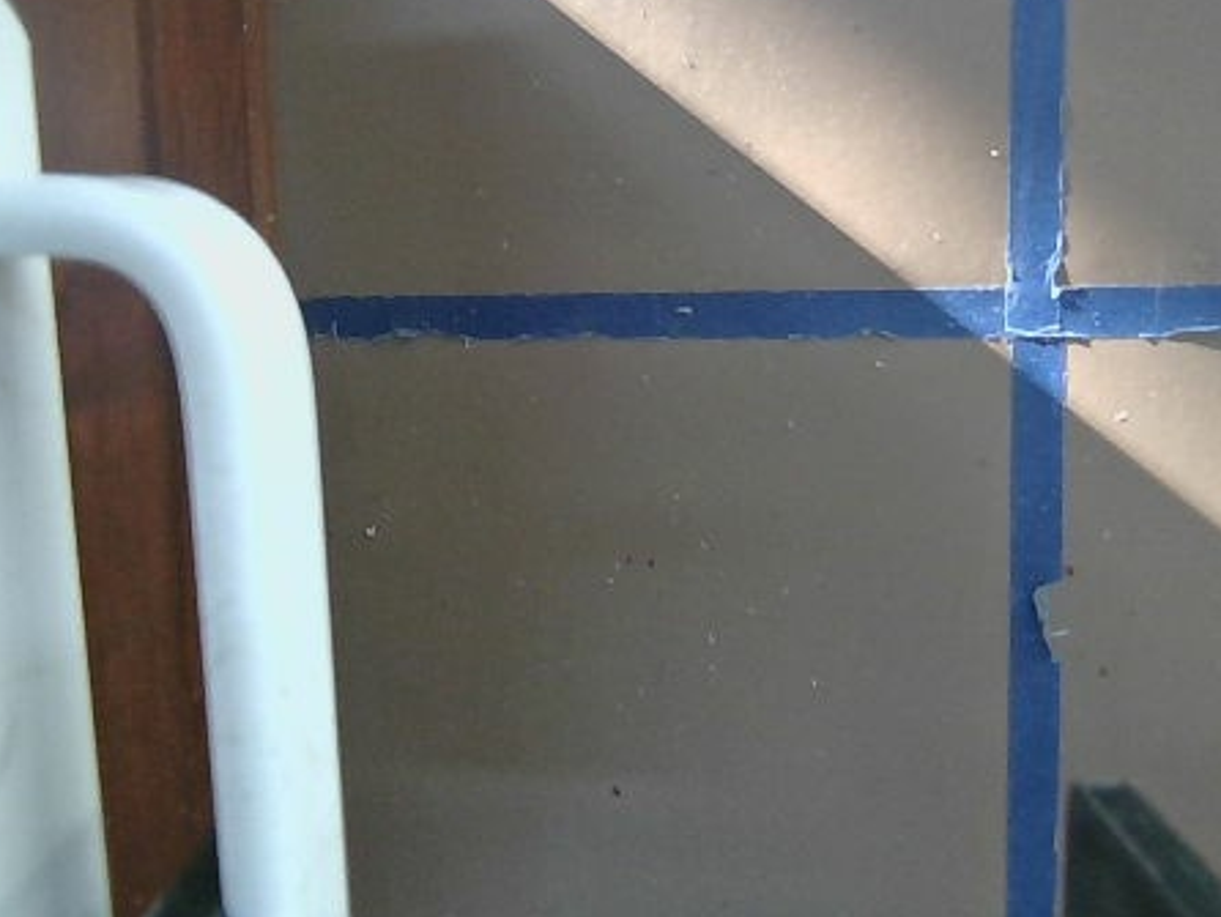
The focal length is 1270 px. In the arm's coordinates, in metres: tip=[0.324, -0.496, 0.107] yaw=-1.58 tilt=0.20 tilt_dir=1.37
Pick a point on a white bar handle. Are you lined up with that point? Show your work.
White bar handle: at (253, 600)
Where the gripper would land: (739, 599)
Offset right in the image ≈ -0.030 m
Offset up in the image ≈ 0.040 m
Image right, in the arm's axes = (cos(yaw), sin(yaw)) = (cos(-1.58), sin(-1.58)) = (-0.009, -1.000)
Image up, in the arm's axes = (-sin(yaw), cos(yaw)) = (1.000, -0.009)
Move = offset right · image right + offset up · image up = -0.030 · (-0.009, -1.000) + 0.040 · (1.000, -0.009) = (0.040, 0.030) m
Target = tip + move = (0.324, -0.496) + (0.040, 0.030) = (0.364, -0.466) m
Length of the move = √(0.040² + 0.030²) = 0.050 m
Lined up (within 0.02 m)? 0.050 ≥ 0.02, so no
